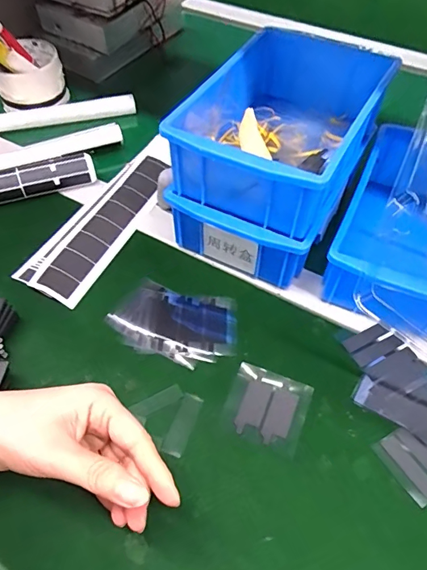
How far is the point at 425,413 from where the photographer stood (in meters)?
0.336

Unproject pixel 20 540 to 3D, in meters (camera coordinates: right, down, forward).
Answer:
(-0.128, 0.170, 0.265)

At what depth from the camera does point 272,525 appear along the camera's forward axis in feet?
0.924

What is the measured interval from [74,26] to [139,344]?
472 mm

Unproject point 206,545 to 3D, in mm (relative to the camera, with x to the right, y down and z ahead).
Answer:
(-5, 174, 271)

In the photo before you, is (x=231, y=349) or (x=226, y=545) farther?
(x=231, y=349)

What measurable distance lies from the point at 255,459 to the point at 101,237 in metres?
0.256

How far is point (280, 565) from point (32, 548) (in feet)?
0.538

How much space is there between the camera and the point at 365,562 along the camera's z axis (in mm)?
271

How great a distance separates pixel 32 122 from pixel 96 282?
27.6 cm

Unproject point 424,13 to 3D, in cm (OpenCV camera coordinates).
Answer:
(40.7, -51.9, 92.7)

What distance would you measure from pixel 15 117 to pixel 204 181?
1.046 feet

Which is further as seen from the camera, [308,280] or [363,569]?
[308,280]

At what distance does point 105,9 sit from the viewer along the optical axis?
59.7 cm

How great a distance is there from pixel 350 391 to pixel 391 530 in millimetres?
102

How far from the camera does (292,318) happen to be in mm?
388

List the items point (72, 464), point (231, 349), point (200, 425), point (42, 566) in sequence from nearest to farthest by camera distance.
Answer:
point (72, 464) → point (42, 566) → point (200, 425) → point (231, 349)

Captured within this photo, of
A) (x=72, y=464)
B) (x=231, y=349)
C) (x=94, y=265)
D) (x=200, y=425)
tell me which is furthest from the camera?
(x=94, y=265)

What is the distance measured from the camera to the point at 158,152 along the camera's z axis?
0.534 meters

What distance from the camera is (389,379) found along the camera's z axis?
0.355 m

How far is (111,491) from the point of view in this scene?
0.223 metres

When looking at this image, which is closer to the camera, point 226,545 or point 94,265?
point 226,545

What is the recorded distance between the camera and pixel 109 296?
403 mm
